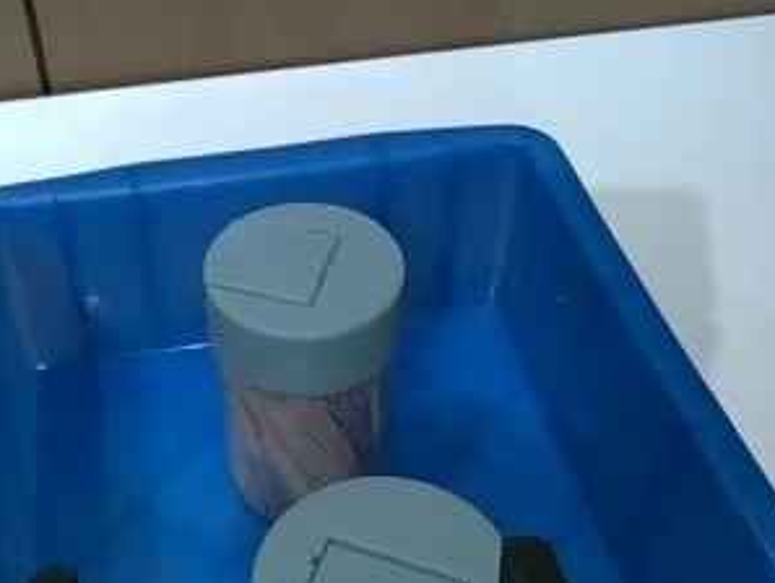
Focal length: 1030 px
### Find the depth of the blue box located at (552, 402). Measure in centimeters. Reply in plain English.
The range from the camera to the blue box located at (552, 402) is 30.0 cm.

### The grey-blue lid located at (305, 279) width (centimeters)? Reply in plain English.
To grasp the grey-blue lid located at (305, 279), the gripper must open about 4.3 cm.

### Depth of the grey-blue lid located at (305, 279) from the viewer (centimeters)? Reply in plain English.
The range from the camera to the grey-blue lid located at (305, 279) is 23.3 cm.

